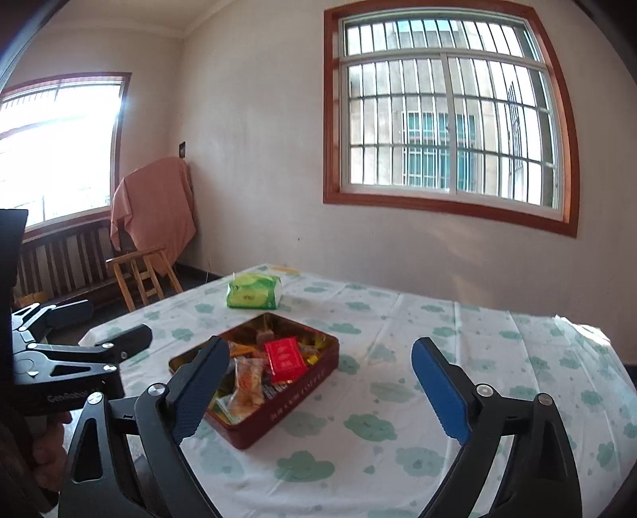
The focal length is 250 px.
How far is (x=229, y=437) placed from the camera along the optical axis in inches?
8.82

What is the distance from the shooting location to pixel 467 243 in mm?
1111

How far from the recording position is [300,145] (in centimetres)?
149.8

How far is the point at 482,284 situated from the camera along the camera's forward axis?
1107 mm

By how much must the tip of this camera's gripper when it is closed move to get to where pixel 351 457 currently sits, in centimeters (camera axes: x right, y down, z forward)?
(3.7, 18.7, 9.9)

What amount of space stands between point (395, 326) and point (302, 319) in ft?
0.702

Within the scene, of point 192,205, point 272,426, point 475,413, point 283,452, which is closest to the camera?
point 475,413

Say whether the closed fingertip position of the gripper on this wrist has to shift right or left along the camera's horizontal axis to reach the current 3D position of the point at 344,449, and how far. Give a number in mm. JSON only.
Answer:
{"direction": "right", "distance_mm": 30}

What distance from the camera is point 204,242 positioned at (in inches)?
90.47

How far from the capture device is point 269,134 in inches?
63.22

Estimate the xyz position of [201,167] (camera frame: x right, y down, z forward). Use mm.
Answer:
(-1183, -1022, 2102)

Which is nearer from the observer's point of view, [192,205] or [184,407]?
[184,407]

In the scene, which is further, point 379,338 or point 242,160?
point 242,160

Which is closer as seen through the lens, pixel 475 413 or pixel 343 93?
pixel 475 413

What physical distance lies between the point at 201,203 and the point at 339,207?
1.531 m

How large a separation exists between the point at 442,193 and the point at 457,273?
0.449 meters

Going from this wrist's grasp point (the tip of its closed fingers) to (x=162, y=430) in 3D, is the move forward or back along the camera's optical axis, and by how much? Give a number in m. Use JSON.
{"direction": "back", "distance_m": 0.079}

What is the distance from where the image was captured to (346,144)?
4.895ft

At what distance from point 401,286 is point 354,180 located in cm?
77.6

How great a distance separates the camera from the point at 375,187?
1.412 m

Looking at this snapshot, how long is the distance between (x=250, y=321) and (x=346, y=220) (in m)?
1.117

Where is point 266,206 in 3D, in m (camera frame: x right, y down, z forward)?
(-0.394, -0.474, 1.762)

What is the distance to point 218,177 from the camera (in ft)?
6.522

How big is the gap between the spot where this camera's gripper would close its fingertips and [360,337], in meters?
0.383

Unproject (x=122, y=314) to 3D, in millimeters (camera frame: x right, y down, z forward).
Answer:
(-1779, 400, 1656)

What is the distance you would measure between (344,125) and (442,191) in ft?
2.566

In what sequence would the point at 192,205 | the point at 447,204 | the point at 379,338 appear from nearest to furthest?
1. the point at 379,338
2. the point at 447,204
3. the point at 192,205
